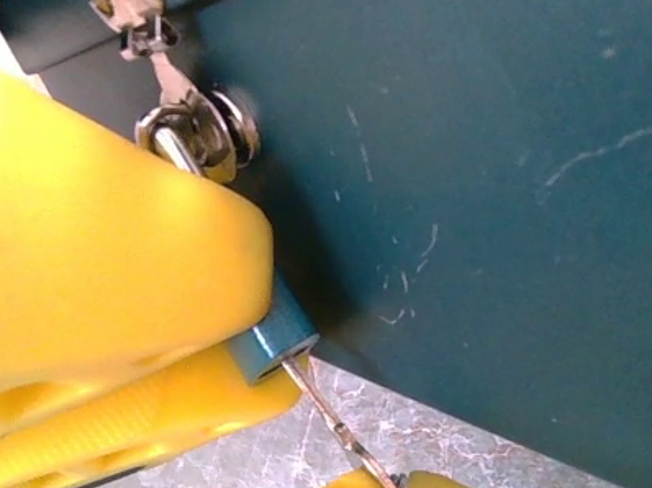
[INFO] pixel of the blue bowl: No blue bowl in this image.
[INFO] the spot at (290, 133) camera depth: 8.1cm.
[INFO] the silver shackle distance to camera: 8.8cm.
